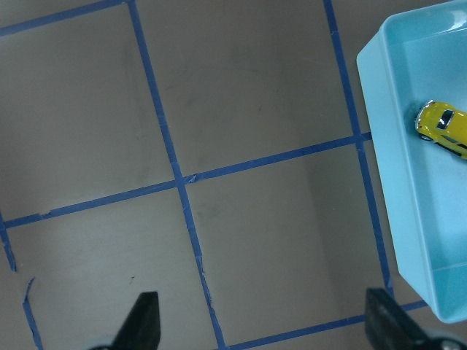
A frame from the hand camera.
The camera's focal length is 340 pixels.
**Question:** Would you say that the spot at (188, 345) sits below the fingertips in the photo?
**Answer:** yes

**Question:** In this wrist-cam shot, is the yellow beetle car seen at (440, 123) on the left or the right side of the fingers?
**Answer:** right

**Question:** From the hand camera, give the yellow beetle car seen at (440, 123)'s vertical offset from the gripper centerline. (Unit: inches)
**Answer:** 3.6 up

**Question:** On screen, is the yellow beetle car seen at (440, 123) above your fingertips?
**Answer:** yes

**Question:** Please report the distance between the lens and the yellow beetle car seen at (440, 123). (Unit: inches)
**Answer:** 15.8

